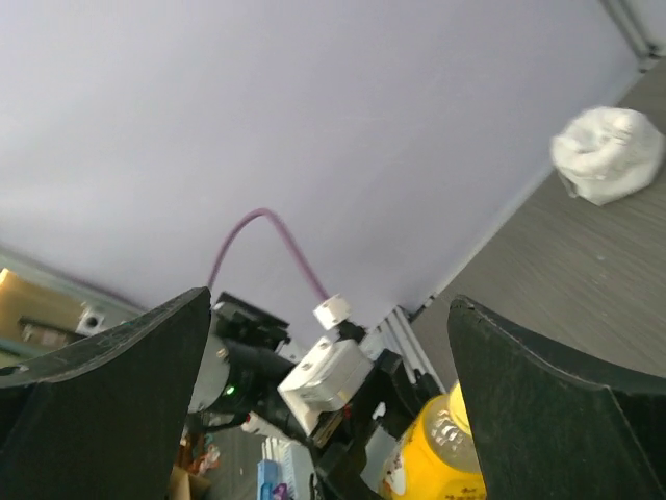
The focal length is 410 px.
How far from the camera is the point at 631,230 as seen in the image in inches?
24.83

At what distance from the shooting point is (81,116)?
2.193ft

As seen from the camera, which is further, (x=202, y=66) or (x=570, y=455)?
(x=202, y=66)

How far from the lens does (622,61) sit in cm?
80.0

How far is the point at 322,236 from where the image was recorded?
86.6 centimetres

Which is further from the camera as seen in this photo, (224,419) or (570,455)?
(224,419)

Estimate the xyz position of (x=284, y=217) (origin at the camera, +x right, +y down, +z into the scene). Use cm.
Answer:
(-10.1, -6.6, 82.8)

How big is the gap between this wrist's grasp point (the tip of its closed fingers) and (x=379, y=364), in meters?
0.194

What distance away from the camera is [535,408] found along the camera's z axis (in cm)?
8.3

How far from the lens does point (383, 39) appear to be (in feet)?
2.294

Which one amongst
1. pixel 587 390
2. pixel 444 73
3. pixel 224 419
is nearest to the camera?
pixel 587 390

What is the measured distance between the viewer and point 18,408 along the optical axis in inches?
2.35

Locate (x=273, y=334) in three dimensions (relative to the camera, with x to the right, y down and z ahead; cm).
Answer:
(-6.3, 8.7, 41.6)

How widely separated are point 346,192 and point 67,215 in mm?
525

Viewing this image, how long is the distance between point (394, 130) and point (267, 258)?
36.7 cm

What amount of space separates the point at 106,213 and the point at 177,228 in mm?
127

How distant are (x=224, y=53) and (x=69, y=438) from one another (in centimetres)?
70.3

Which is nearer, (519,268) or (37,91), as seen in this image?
(37,91)

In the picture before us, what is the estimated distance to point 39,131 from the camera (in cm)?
66.8

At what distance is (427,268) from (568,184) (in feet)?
1.161

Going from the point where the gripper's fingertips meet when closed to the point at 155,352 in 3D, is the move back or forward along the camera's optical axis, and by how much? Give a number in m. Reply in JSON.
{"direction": "back", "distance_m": 0.046}

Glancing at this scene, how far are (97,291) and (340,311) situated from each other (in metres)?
0.715

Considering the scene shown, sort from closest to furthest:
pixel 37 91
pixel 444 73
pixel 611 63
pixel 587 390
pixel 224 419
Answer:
pixel 587 390
pixel 224 419
pixel 37 91
pixel 444 73
pixel 611 63

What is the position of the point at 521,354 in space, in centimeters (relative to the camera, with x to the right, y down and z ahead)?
(4.1, 2.3, 8.9)

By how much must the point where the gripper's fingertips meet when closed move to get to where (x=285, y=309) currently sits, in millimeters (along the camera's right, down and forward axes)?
(-110, 121, 791)

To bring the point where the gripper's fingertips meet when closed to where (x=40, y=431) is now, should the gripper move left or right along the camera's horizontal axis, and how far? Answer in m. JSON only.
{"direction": "left", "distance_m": 0.044}

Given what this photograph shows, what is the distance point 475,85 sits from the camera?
30.29 inches
